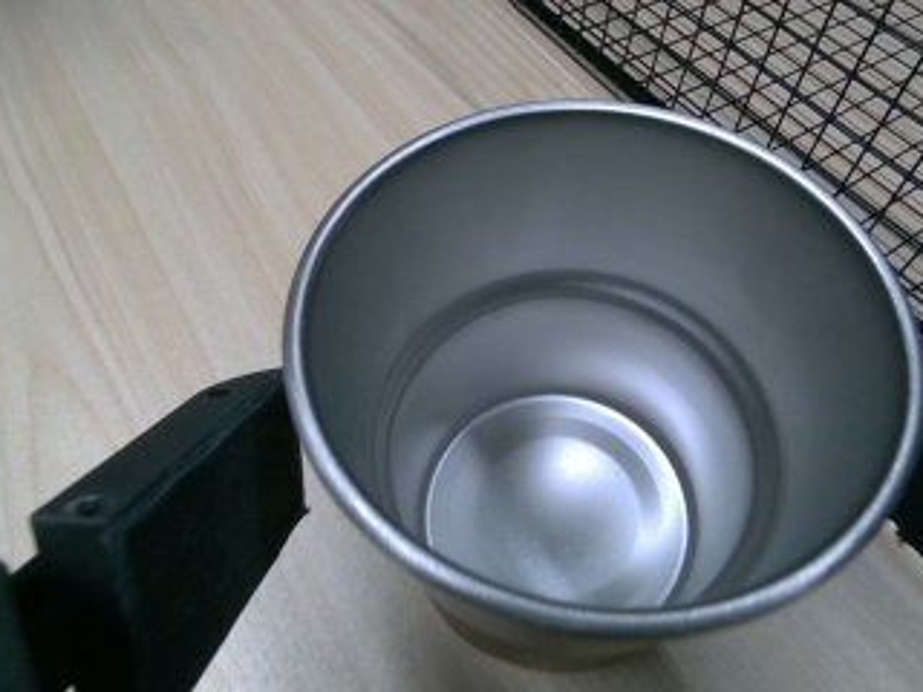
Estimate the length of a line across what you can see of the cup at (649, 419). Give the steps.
Actual size ≈ 7.7 cm
Endpoints: (396, 152), (809, 588)
Apparent size = √((809 − 396)² + (588 − 152)²) = 601 px
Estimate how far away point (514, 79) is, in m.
0.24
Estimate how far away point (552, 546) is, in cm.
13.4
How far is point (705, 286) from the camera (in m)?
0.12
